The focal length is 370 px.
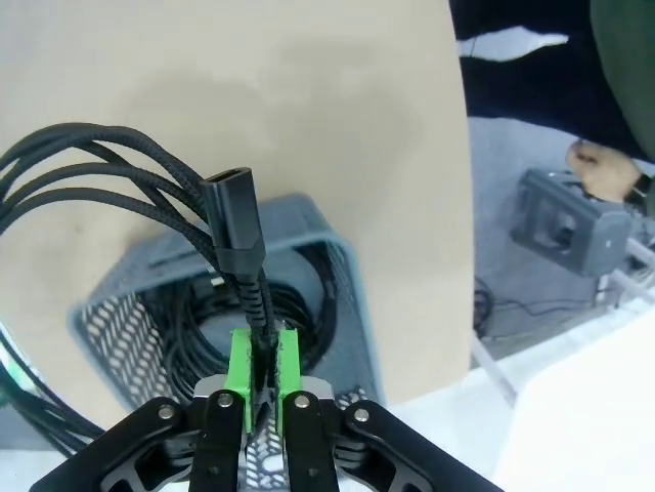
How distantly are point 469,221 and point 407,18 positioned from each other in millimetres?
225

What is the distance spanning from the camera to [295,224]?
266 mm

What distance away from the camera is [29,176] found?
0.939 ft

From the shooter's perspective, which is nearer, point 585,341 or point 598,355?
point 598,355

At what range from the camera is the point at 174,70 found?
27.9 centimetres

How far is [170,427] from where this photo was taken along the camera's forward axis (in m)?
0.085

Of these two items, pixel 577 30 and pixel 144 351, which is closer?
pixel 144 351

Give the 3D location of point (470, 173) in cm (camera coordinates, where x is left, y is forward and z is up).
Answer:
(-15.1, 37.0, 8.7)

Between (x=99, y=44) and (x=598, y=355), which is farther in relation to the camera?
(x=598, y=355)

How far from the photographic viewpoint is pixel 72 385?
40.1 cm

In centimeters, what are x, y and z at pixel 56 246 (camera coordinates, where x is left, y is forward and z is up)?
(28.7, 32.3, 1.0)

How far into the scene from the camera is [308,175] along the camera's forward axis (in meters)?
0.345

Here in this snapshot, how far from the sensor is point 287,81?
303 mm

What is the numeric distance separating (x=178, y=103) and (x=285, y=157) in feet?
0.362

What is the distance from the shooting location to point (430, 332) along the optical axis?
457 millimetres

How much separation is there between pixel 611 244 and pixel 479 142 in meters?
0.638

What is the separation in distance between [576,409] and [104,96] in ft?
3.104
